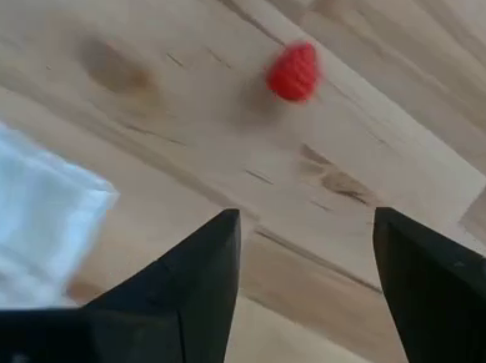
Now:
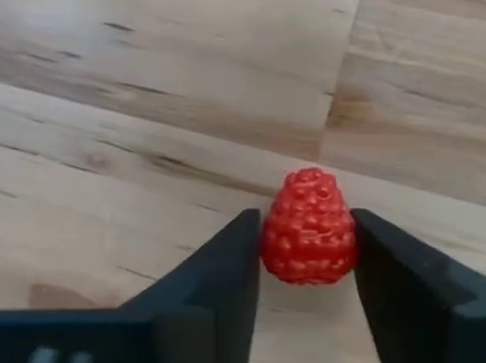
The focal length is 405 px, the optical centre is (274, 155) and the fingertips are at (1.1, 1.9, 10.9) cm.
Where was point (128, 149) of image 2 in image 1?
out of view
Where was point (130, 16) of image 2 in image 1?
out of view
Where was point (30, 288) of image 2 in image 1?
[86, 39]
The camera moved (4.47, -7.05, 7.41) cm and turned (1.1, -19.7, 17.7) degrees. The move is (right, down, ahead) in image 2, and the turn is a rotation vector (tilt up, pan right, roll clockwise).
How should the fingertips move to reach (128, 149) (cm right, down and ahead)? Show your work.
In image 1: out of view, so can't triangulate
Depth ≈ 11.0 cm
Right of the camera = (x - centre x) · depth / focal length = (128 - 274) · 11.0 / 405 = -4.0 cm
Down from the camera = (y - centre y) · depth / focal length = (149 - 155) · 11.0 / 405 = -0.2 cm
From the fingertips = (right, down, depth) - fingertips = (-4.0, -0.2, 11.0) - (1.1, 1.9, 10.9) = (-5.1, -2.1, 0.1) cm
Between the fingers? no
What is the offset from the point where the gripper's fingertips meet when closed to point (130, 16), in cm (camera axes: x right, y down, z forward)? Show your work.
In image 1: out of view, so can't triangulate
Depth ≈ 10.2 cm
Right of the camera = (x - centre x) · depth / focal length = (130 - 274) · 10.2 / 405 = -3.6 cm
Down from the camera = (y - centre y) · depth / focal length = (16 - 155) · 10.2 / 405 = -3.5 cm
From the fingertips = (right, down, depth) - fingertips = (-3.6, -3.5, 10.2) - (1.1, 1.9, 10.9) = (-4.7, -5.4, -0.7) cm
Between the fingers? no
